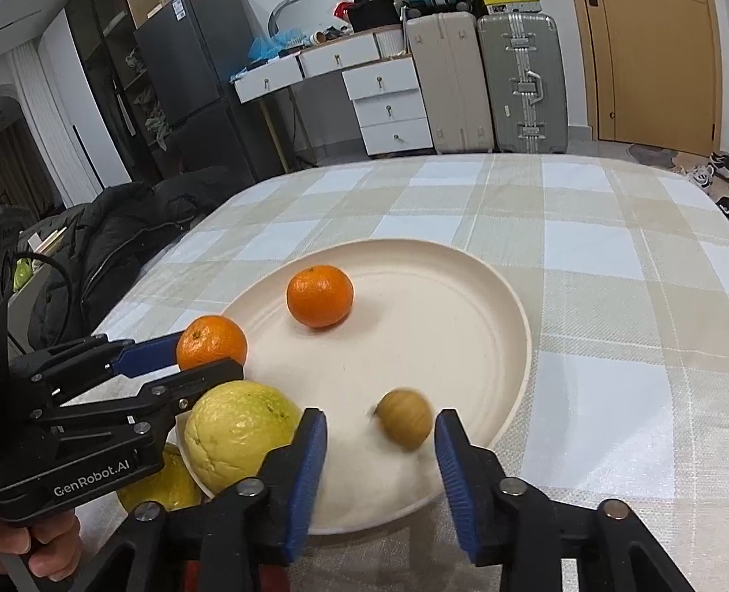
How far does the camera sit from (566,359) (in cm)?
16.9

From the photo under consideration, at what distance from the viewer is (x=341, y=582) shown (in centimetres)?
11.2

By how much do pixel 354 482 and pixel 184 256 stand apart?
38.0cm

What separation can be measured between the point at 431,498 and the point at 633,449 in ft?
0.33

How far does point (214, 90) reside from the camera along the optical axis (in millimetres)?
1967

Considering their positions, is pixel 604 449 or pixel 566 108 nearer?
pixel 604 449

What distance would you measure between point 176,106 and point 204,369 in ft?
9.31

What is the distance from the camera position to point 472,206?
32.2 centimetres

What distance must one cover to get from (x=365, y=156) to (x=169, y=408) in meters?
2.46

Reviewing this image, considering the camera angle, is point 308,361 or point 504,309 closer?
point 504,309

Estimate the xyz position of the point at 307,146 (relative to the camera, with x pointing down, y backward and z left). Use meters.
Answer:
(-1.223, -2.685, 0.466)

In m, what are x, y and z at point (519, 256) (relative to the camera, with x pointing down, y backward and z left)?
(-0.032, -0.248, -0.116)

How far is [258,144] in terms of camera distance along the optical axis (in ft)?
7.56

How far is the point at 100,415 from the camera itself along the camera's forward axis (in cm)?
9.9

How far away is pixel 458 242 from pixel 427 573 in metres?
0.24

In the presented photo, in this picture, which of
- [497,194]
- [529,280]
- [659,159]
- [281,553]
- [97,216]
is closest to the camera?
[281,553]

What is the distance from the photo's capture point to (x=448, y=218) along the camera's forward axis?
0.31 meters

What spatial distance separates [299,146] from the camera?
8.802 ft

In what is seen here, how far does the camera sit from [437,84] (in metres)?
1.57

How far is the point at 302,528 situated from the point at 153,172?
3467 millimetres

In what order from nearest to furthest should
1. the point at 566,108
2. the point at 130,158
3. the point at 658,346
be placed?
the point at 658,346 → the point at 566,108 → the point at 130,158

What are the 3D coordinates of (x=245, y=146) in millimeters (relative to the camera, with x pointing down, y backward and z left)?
(-1054, -2211, 821)

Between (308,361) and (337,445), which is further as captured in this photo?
(308,361)
